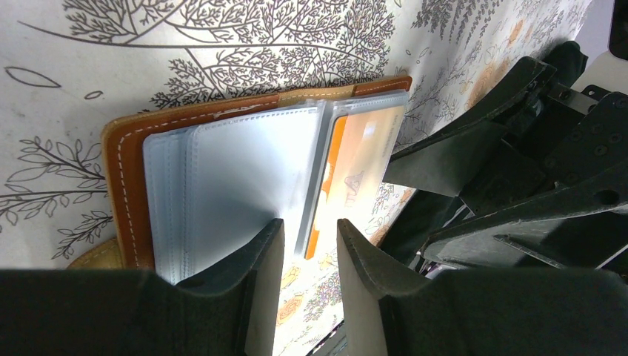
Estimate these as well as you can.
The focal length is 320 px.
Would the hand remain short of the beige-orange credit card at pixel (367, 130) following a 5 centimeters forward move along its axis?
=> no
